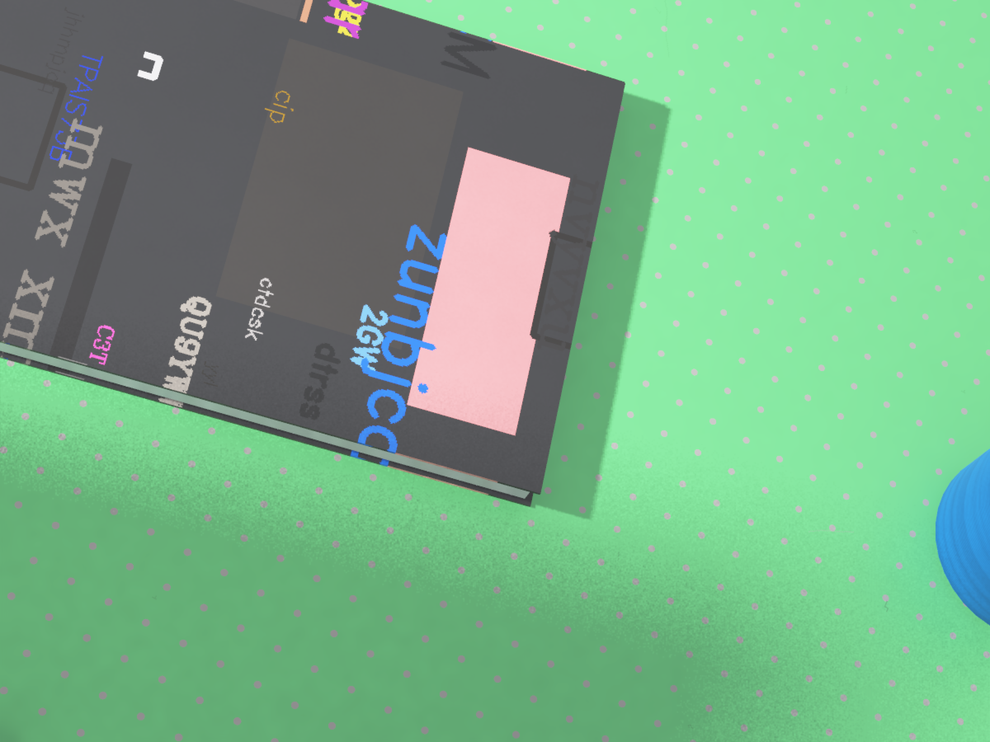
Q1. What's the distance to the spot at <349, 443> from the camera position? In inches, please. Round it. Answer in a sentence.
A1. I'd say 23in.

Q2. does the spot at <500, 172> sit further than 10in away from the lens
A2. Yep

Q3. From the camera, how far is the spot at <620, 384>? In inches, please. Round it. Tell me briefly.
A3. Depth: 24in.

Q4. From this vantage point, how far off is the spot at <403, 680>? In inches, please. Round it. Tell me briefly.
A4. Roughly 22in from the viewpoint.

Q5. Compute the norm of the vector from the spot at <403, 680> to the spot at <620, 384>. In inches, please. Round it. Tell me briefly.
A5. 4in or so.

Q6. How far from the spot at <745, 523> is the spot at <349, 443>? In inches, please. Round it. Answer in a sentence.
A6. They're about 4in apart.

